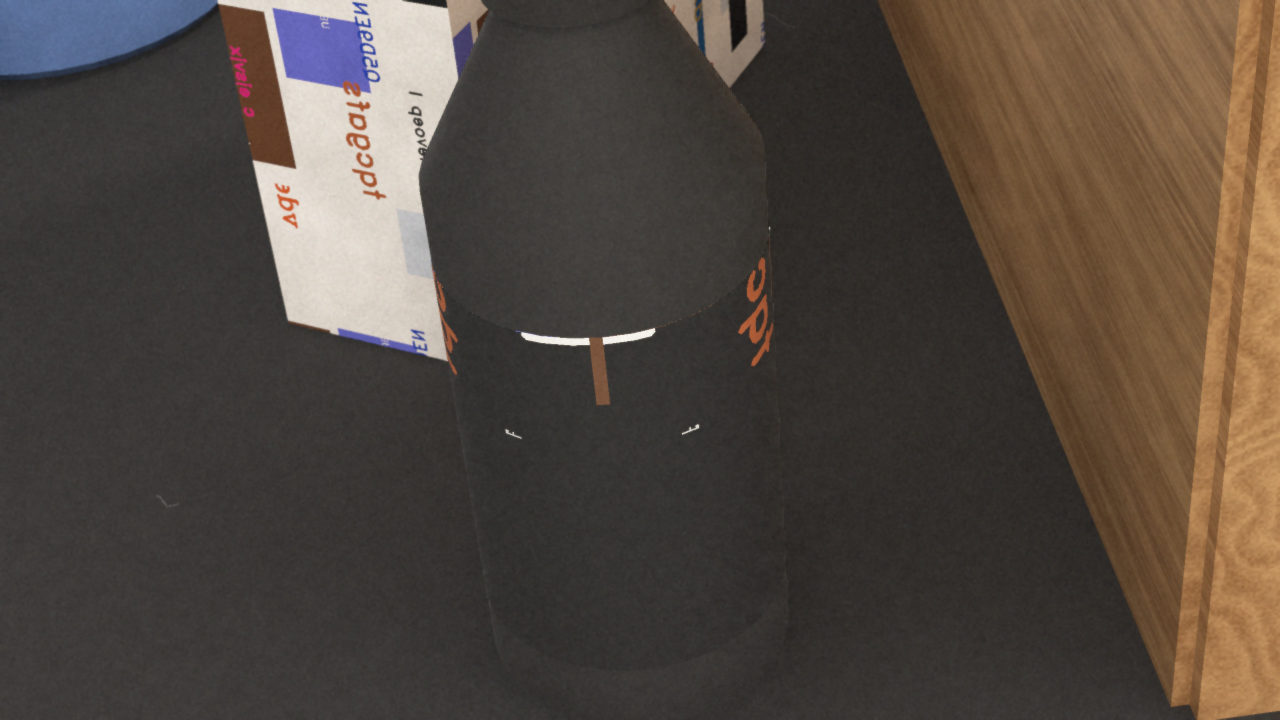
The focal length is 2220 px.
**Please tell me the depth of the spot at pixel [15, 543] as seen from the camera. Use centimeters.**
47.3

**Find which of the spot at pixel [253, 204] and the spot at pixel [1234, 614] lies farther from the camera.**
spot at pixel [253, 204]

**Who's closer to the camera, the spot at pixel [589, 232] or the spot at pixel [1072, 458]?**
spot at pixel [589, 232]

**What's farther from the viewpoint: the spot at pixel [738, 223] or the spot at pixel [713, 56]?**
spot at pixel [713, 56]

